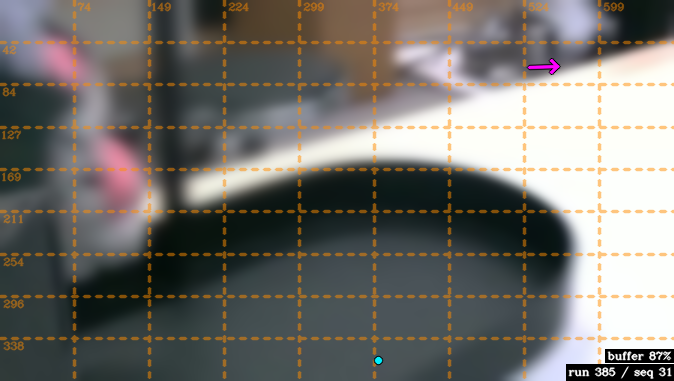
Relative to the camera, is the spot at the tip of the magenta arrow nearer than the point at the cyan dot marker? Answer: No
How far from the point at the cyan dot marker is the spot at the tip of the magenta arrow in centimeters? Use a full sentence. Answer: The spot at the tip of the magenta arrow and the point at the cyan dot marker are 233.4 cm apart.
